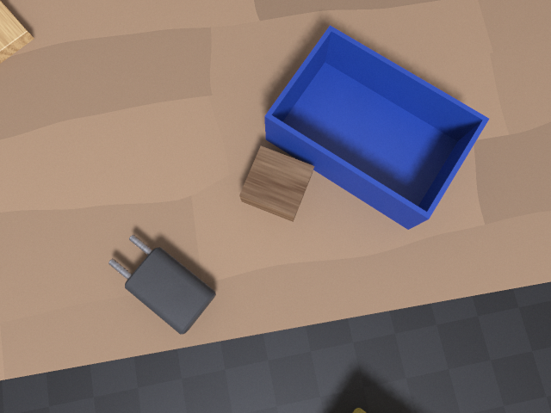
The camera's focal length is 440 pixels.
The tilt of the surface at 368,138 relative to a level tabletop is 0°.
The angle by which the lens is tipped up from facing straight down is 12°.
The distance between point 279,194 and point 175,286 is 0.08 meters.
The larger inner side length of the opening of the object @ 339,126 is 0.11 meters.
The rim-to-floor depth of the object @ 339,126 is 0.04 meters.
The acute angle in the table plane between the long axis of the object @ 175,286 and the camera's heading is 53°.
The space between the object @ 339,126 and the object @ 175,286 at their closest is 0.10 meters.
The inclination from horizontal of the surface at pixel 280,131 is 89°.
